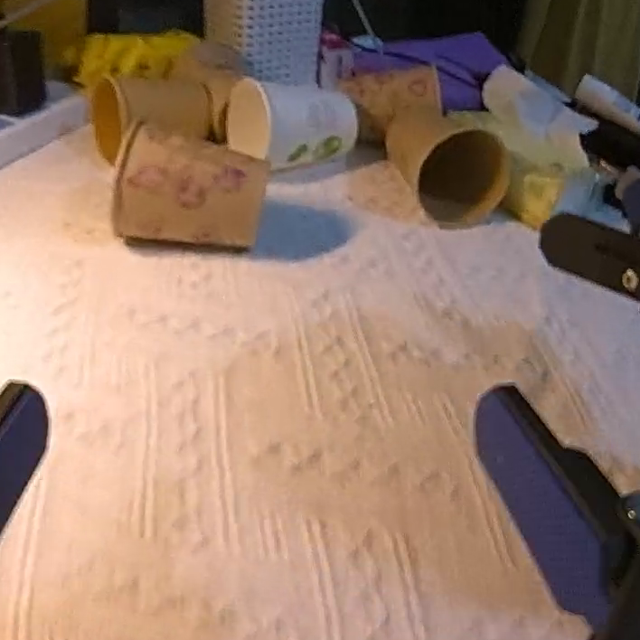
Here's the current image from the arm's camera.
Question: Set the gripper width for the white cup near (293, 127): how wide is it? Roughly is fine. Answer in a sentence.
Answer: A gripper closing on the white cup near (293, 127) needs an opening of about 6cm.

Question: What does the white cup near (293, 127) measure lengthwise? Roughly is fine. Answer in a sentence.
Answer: The physical length of the white cup near (293, 127) comes to roughly 10cm.

